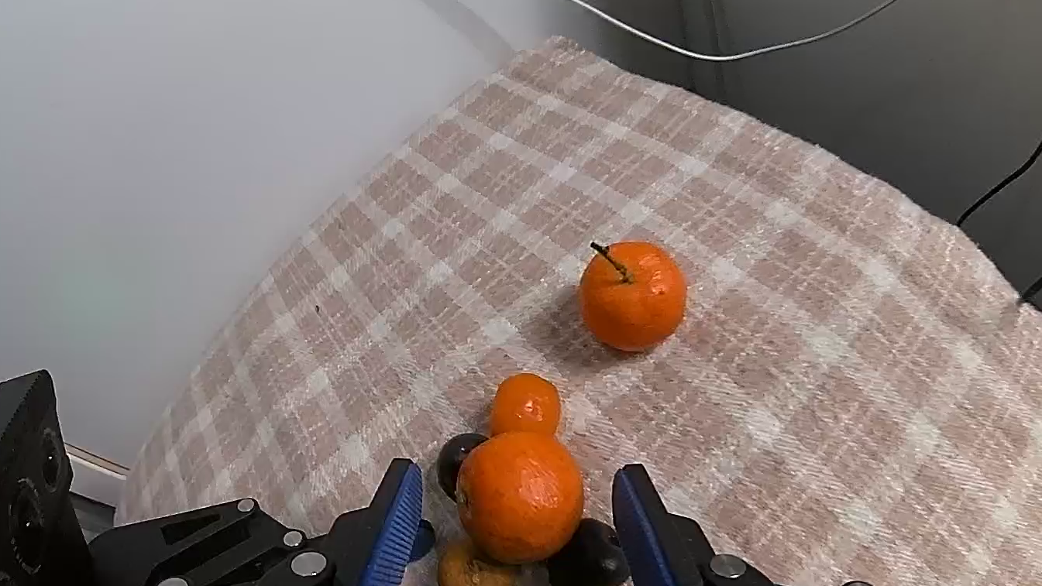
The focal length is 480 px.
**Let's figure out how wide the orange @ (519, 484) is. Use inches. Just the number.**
1.4

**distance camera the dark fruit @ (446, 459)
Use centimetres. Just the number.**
15.2

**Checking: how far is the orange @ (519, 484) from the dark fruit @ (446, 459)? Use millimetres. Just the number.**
40

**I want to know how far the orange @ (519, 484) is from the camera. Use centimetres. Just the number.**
11.9

